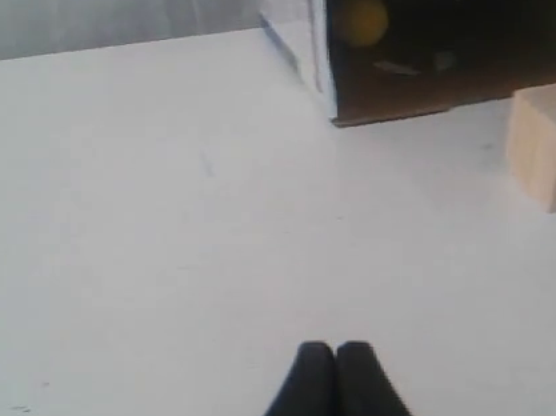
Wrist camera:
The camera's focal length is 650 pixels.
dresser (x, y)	Can't see any dresser
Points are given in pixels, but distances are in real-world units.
d(point (358,315), point (59,263))	18.0 centimeters
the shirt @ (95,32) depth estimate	Shirt not found
